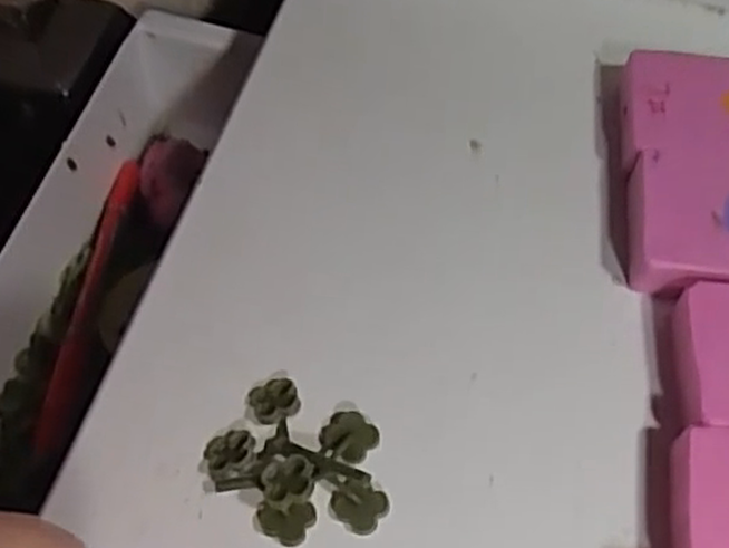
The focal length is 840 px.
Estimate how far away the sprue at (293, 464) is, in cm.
22.4
